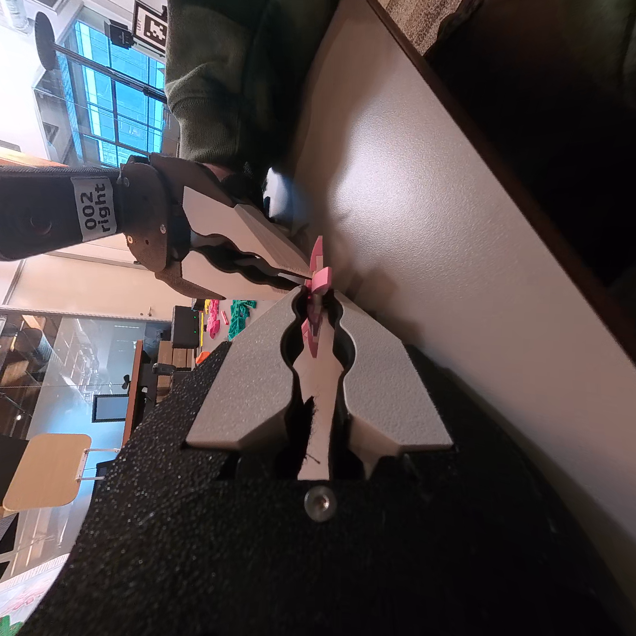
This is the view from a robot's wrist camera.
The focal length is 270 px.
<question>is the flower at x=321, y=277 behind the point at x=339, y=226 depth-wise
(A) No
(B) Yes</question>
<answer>A</answer>
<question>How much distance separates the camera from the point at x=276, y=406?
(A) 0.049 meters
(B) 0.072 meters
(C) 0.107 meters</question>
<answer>B</answer>
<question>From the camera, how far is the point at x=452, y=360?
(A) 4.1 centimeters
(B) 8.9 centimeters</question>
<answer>B</answer>
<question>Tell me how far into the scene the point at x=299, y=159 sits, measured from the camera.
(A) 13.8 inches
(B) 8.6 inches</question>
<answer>B</answer>
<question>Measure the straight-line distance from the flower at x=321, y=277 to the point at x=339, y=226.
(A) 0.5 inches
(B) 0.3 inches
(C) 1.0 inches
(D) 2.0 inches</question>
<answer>D</answer>
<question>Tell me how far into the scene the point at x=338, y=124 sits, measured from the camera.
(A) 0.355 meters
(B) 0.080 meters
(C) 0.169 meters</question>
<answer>C</answer>
